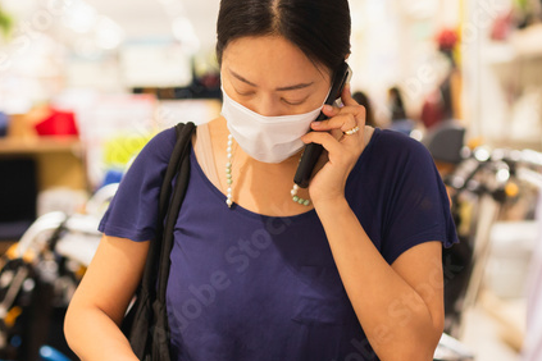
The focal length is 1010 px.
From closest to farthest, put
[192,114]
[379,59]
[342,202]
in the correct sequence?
[342,202] < [192,114] < [379,59]

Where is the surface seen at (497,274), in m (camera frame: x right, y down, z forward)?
(1.41, 0.58, 6.31)

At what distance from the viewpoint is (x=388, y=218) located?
1824 millimetres

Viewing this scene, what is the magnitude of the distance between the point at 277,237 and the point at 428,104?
4.56m

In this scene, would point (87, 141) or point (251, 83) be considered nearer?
point (251, 83)

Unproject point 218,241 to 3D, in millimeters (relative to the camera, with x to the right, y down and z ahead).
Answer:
(-92, 106, 1788)

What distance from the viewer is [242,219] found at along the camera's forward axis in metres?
1.79

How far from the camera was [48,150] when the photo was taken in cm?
645

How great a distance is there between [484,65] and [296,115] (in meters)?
5.72

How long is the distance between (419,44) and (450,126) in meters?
6.12

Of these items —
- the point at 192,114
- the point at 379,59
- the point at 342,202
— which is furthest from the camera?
the point at 379,59

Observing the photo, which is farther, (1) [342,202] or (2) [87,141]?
(2) [87,141]

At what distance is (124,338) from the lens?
71.2 inches

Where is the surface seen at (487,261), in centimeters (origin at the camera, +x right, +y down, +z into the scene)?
(136, 51, 638)

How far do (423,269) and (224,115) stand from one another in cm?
45

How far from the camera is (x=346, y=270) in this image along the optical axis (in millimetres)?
1693

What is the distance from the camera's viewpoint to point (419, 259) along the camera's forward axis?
1777 mm

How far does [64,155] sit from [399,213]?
4971mm

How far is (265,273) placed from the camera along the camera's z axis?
176 centimetres

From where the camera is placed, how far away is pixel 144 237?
183cm

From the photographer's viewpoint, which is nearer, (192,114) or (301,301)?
(301,301)

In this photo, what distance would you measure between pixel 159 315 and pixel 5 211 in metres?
4.74

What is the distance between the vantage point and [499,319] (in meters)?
6.50
